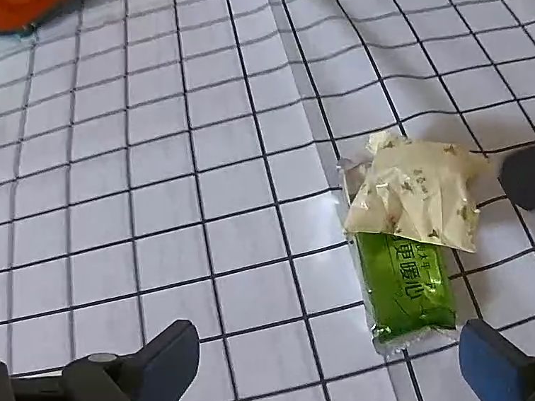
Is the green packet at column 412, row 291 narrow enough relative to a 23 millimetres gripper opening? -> nope
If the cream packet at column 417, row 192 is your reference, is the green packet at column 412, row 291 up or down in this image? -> down
